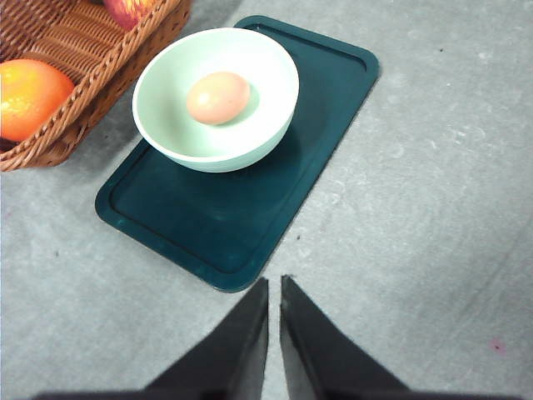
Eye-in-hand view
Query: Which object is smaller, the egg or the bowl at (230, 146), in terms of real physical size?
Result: The egg
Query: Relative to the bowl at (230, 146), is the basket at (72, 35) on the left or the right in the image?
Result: Left
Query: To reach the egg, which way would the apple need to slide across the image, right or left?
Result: Right
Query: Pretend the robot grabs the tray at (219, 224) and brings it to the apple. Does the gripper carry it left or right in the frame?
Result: Left
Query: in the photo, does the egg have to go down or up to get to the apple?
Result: Up
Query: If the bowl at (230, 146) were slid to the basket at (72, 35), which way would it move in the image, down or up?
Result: Up
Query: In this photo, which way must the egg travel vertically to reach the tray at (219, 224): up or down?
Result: Down
